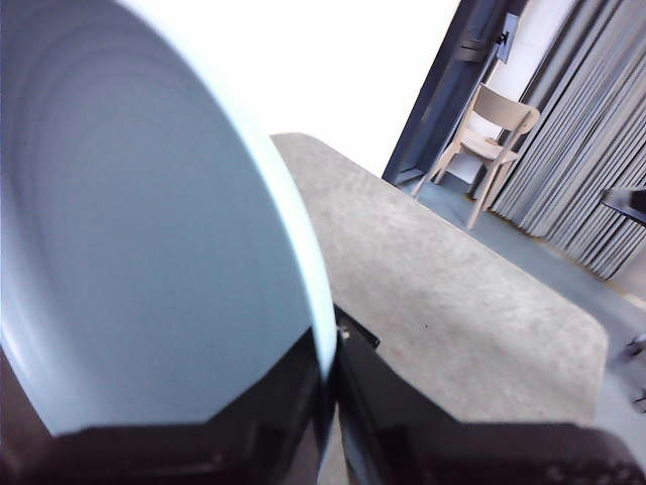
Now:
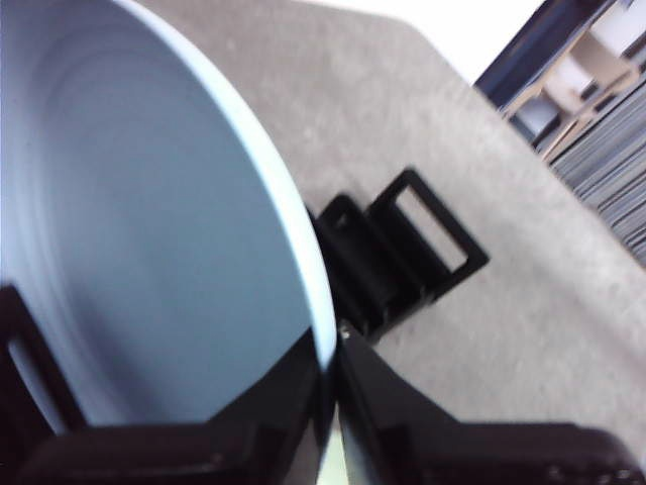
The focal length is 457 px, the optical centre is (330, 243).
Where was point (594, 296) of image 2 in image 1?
[514, 339]
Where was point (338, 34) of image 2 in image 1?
hidden
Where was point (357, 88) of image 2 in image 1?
hidden
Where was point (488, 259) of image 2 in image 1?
[376, 341]
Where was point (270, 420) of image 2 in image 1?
on the gripper
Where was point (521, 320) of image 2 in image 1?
[441, 383]
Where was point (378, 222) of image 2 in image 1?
hidden
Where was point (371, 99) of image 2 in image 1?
hidden
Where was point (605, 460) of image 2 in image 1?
on the gripper
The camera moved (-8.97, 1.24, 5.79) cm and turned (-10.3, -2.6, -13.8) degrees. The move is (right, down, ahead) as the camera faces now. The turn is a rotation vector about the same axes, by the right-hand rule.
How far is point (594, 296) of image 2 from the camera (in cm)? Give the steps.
In image 1: (514, 339)
Lens distortion: small
Corrected for the turn = (514, 339) rotated by (10.3, 2.6, 13.8) degrees = (514, 300)
Parallax in x = 514 - 594 = -80 px
Pixels from centre = 514 - 330 = 184 px
Depth = (focal length * move right - pixels from centre * move ahead) / parallax = (457 * (-8.97) - 184 * 5.79) / (-80) = (-4099.29 - 1065.36) / (-80) = -5164.65 / (-80) = 64.6 cm
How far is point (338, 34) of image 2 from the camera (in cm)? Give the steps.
In image 1: hidden, so can't triangulate
Estimated depth ≈ 74.4 cm
